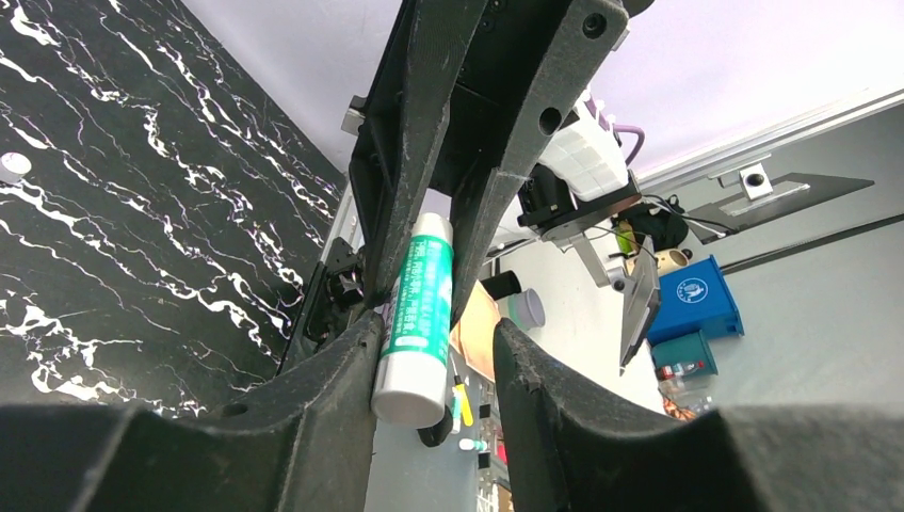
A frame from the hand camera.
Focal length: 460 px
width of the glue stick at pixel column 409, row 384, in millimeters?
19 mm
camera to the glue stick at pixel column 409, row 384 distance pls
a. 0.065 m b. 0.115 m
b
